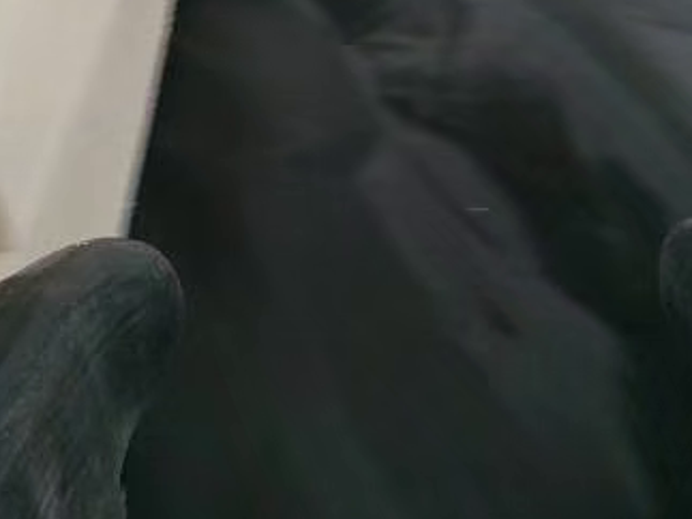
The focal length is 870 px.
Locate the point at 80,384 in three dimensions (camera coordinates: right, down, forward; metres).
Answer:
(-0.022, 0.010, 0.073)

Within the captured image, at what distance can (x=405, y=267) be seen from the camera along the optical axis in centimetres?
23.5

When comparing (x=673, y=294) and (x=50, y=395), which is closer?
(x=50, y=395)

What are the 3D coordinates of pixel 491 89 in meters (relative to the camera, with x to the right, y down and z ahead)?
(0.057, -0.067, 0.335)

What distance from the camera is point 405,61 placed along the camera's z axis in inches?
14.38

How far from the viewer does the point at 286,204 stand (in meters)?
0.265

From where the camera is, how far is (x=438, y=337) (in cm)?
21.0

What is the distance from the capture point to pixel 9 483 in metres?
0.063

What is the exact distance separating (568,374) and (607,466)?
0.087 ft

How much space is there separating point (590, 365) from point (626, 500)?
0.037 m

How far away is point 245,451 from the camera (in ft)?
0.591

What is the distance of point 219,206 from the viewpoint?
0.264 metres

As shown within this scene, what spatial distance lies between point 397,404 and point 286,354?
0.099ft

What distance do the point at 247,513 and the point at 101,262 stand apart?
9.5 cm

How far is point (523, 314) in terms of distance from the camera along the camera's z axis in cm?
21.7

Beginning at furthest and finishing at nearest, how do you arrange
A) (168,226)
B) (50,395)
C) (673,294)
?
(168,226)
(673,294)
(50,395)

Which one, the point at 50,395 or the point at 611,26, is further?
the point at 611,26

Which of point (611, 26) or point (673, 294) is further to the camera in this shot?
point (611, 26)

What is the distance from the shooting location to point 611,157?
28.3 centimetres

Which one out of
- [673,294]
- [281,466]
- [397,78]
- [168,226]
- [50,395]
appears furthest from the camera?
[397,78]

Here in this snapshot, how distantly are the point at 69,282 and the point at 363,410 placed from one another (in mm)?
118

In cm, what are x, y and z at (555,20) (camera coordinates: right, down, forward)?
(9.8, -11.2, 39.4)

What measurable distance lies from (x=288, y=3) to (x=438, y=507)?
1.065ft
